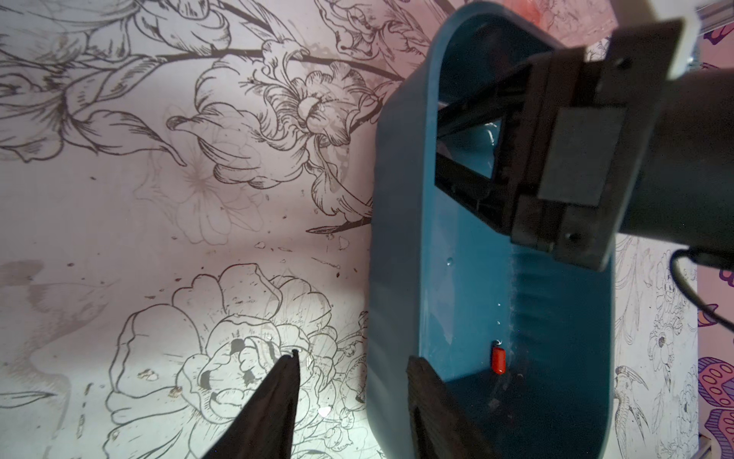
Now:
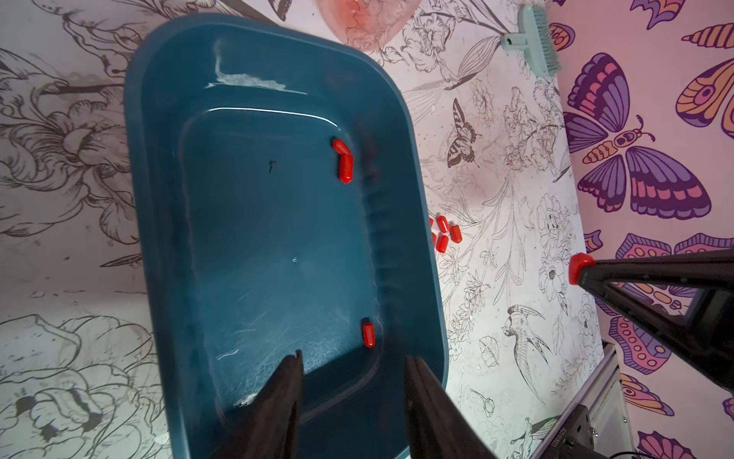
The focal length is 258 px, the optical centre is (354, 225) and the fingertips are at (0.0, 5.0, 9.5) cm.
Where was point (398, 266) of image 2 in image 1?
[550, 297]
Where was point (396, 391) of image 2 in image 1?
[533, 438]
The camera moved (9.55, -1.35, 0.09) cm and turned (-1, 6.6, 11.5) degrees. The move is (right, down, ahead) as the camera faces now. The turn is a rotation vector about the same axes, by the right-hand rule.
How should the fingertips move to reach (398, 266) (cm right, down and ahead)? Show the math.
Same point in image 1: (550, 297)
Lens distortion: small
Without the rotation = (550, 297) rotated by (1, -6.6, -11.5) degrees = (515, 252)
Shift in x = 515 − 398 = 117 px
Pixels from centre = 515 − 354 = 161 px
Depth = (focal length × move right − pixels from centre × move ahead) / shift = (258 × 9.55 − 161 × 0.09) / 117 = (2463.9 − 14.49) / 117 = 2449.41 / 117 = 20.9 cm
Right of the camera ≈ 3.6 cm
Down from the camera ≈ 3.1 cm
Offset = (right, down, depth) − fingertips = (3.6, 3.1, 20.9) − (0.0, 5.0, 9.5) = (3.6, -1.9, 11.4) cm
Is that point where the fingertips would close? no
